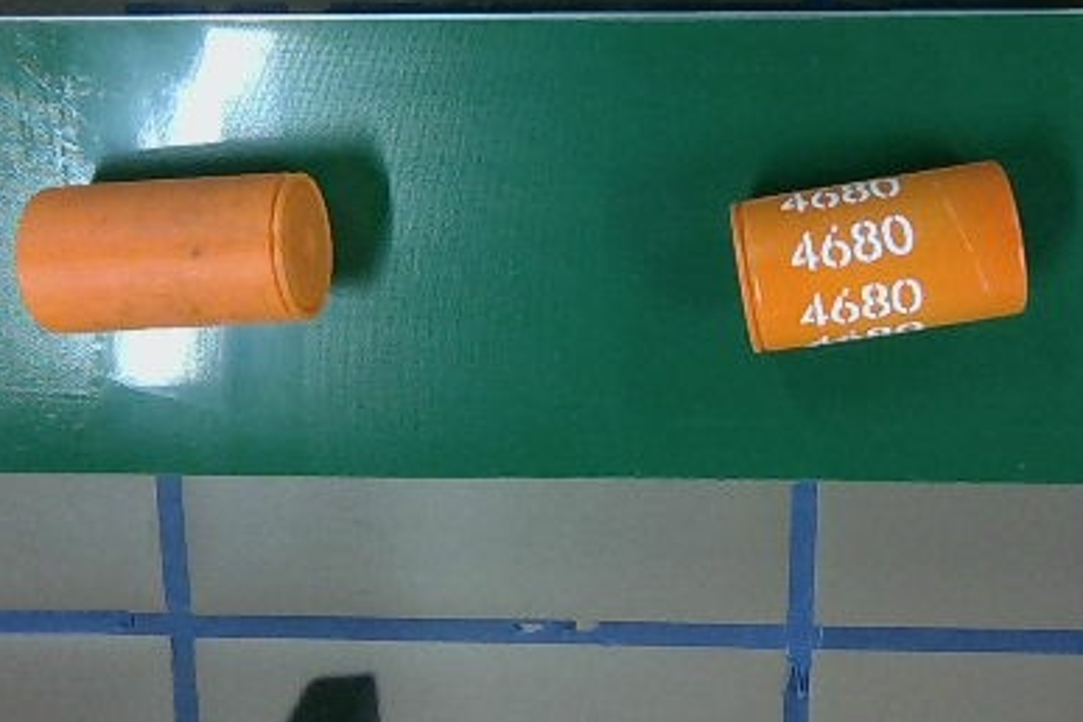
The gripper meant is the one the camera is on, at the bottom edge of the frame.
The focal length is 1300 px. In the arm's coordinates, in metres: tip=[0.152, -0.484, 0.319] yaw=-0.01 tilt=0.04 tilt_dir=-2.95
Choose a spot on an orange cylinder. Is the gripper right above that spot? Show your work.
Orange cylinder: at (910, 250)
Spot straight below the gripper: (747, 333)
Error right in the image ≈ 0.048 m
Error up in the image ≈ 0.024 m
Image right, in the arm's axes = (cos(yaw), sin(yaw)) = (cos(-0.01), sin(-0.01)) = (1.000, -0.010)
Image up, in the arm's axes = (-sin(yaw), cos(yaw)) = (0.010, 1.000)
Move = error right × image right + error up × image up = 0.048 × (1.000, -0.010) + 0.024 × (0.010, 1.000) = (0.048, 0.024) m
Target = tip + move = (0.152, -0.484) + (0.048, 0.024) = (0.200, -0.460) m
Distance to move = √(0.048² + 0.024²) = 0.054 m
Lined up (within 0.02 m)? 0.054 ≥ 0.02, so no
